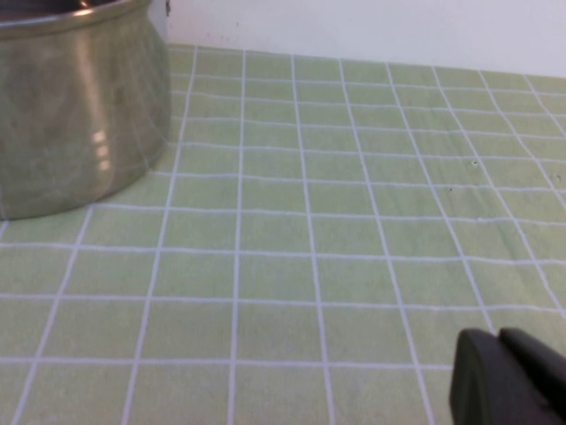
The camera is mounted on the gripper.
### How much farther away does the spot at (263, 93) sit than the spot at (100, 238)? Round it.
15 cm

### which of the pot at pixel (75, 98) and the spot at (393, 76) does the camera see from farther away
the spot at (393, 76)

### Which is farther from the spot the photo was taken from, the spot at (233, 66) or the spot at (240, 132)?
the spot at (233, 66)

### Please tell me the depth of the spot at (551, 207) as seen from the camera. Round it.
40 cm

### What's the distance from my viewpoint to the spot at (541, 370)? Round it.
10 cm

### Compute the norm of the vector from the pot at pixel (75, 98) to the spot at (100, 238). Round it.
8 cm

